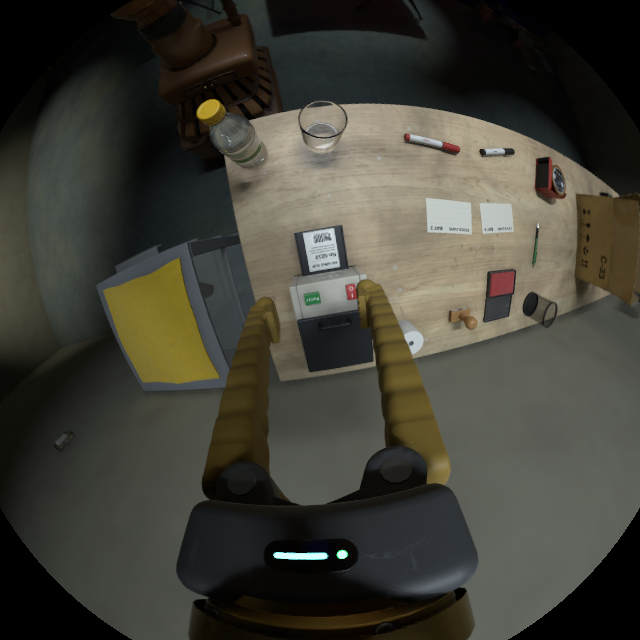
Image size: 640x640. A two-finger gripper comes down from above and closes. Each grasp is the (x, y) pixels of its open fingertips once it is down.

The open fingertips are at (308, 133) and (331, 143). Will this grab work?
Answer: No

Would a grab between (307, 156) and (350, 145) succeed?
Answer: No

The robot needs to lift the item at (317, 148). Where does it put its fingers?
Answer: [[296, 141], [343, 146]]

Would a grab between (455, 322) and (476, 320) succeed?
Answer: Yes

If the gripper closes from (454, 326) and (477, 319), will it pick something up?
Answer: Yes

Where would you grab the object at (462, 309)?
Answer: [[459, 332], [475, 308]]

